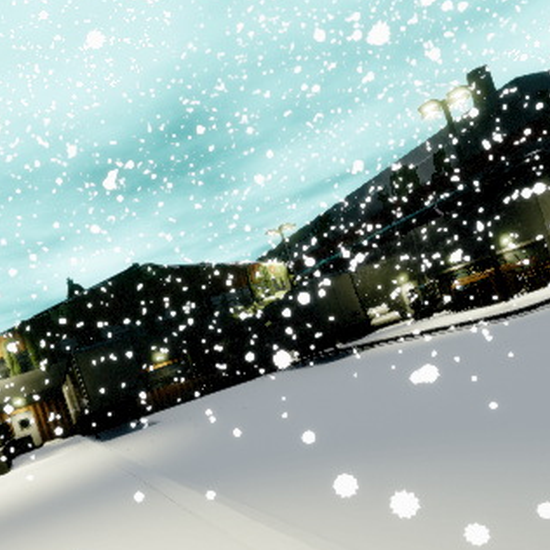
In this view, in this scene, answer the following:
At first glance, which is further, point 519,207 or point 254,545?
point 519,207

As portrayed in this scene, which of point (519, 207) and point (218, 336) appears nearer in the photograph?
point (519, 207)

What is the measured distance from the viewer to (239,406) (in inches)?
802

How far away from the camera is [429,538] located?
4690 mm

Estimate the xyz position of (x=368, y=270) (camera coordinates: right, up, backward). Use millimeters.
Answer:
(7341, -121, -48628)

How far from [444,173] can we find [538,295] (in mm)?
15119

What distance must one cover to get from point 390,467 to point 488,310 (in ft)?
67.8

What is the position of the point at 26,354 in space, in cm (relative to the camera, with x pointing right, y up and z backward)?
(-1724, -552, -3617)

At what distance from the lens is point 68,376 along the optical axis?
28028 millimetres

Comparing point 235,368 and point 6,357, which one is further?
point 235,368

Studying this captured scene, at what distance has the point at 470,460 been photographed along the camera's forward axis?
656 cm

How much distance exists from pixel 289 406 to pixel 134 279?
88.0ft

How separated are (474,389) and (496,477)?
17.1 ft

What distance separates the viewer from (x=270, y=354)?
34.1 metres

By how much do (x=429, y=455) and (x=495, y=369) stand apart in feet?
18.3

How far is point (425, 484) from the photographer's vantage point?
6.11 metres

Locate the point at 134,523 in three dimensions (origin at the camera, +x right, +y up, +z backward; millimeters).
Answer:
(-1855, -3303, -6781)

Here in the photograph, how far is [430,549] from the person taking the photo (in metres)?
4.48

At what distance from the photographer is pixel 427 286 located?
140ft

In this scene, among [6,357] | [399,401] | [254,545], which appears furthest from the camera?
[6,357]

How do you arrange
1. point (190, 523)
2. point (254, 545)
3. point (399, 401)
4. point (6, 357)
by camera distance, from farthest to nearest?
point (6, 357) → point (399, 401) → point (190, 523) → point (254, 545)

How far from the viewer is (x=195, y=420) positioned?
20118 mm

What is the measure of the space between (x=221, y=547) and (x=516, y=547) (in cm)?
250
